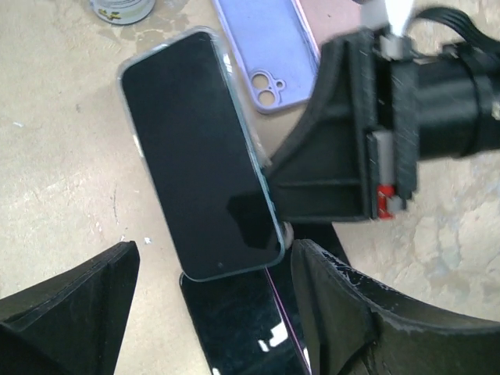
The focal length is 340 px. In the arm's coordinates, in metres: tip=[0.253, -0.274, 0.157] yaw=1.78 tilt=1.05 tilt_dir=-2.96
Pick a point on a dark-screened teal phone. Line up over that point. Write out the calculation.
Dark-screened teal phone: at (202, 156)
Spot straight below the gripper: (216, 252)
Gap right in the picture ~ -0.009 m
Gap up in the picture ~ 0.057 m
Picture right, in the arm's axes = (cos(yaw), sin(yaw)) = (cos(1.78), sin(1.78)) = (-0.208, 0.978)
Picture up, in the arm's axes = (-sin(yaw), cos(yaw)) = (-0.978, -0.208)
Move = gap right * picture right + gap up * picture up = -0.009 * (-0.208, 0.978) + 0.057 * (-0.978, -0.208) = (-0.054, -0.021) m
Goal = tip + move = (0.253, -0.274) + (-0.054, -0.021) = (0.199, -0.295) m
Distance to move = sqrt((-0.054)**2 + (-0.021)**2) = 0.058 m
Lined up already (within 0.02 m)? 0.058 >= 0.02, so no
